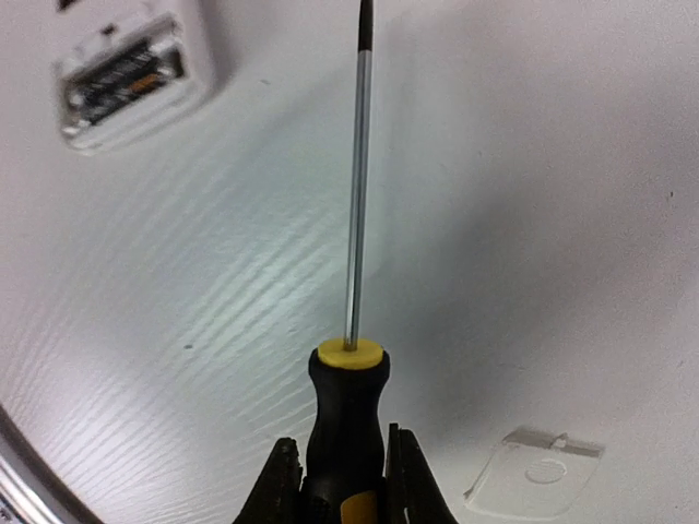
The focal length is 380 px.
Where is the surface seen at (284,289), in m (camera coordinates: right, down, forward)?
(-0.018, 0.008, 0.114)

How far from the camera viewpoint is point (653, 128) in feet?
0.297

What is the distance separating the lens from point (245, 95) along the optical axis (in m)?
0.104

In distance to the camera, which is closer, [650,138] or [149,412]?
[650,138]

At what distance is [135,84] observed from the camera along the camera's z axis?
0.091 meters

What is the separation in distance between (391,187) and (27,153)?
0.149m

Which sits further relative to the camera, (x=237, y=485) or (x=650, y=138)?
(x=237, y=485)

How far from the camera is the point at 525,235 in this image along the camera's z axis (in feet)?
0.338

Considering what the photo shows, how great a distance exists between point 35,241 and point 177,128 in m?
0.086

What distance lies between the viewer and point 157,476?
0.139 meters

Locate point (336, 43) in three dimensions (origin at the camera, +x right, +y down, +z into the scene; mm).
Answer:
(-1, -65, 98)

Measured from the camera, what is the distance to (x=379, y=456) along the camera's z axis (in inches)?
3.04

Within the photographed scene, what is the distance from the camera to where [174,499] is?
142 mm

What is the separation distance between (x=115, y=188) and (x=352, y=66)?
0.089 metres

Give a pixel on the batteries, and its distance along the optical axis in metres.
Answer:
[122,78], 0.090 metres

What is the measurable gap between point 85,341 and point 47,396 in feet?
0.182

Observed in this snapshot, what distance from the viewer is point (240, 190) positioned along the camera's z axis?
10.9 cm
